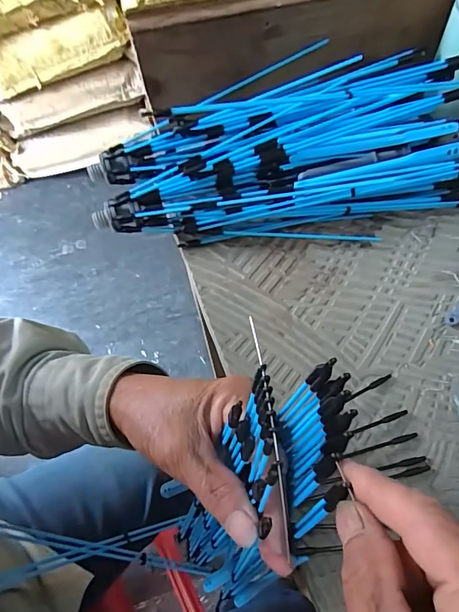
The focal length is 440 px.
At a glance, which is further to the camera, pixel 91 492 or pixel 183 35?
pixel 91 492

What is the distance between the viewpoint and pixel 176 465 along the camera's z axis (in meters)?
0.21

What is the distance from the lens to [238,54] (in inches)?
16.44

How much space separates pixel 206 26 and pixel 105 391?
30.3 cm

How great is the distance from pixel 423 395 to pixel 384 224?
16.2 centimetres

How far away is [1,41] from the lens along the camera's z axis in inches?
47.65

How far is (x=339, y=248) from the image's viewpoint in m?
0.38

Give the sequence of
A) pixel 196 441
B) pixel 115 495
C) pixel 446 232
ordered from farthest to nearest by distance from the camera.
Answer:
pixel 115 495
pixel 446 232
pixel 196 441

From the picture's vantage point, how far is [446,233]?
389mm

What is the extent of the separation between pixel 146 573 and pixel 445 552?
962 mm

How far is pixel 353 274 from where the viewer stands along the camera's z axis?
37.0cm

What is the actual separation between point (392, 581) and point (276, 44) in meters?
0.43

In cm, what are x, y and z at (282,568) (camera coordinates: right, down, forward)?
(2.8, 13.7, 20.6)

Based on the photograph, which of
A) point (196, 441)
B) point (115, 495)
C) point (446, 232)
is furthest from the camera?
point (115, 495)

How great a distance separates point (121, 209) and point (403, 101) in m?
0.24

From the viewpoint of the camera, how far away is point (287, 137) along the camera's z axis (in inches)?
15.26

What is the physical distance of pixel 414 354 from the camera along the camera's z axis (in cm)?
32.7

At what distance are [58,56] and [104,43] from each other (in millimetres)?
117

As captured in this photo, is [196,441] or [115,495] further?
[115,495]

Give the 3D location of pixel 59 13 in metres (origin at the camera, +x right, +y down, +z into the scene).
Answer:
(-0.371, -0.644, 1.214)

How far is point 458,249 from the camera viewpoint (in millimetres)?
377

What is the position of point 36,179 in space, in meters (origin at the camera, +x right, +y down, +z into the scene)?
(-0.536, -0.332, 1.445)
